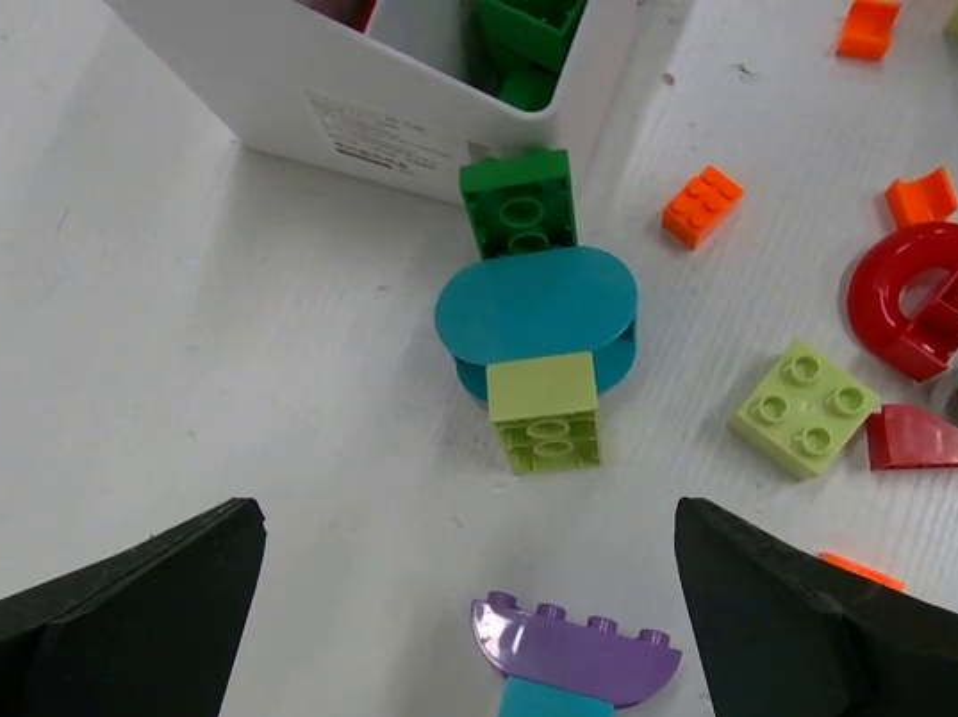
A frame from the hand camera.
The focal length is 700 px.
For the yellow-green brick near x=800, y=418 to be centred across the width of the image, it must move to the left.
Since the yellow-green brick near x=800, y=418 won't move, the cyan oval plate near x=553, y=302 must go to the right in the image to meet it.
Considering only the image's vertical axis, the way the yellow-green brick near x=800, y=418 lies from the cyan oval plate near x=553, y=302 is down.
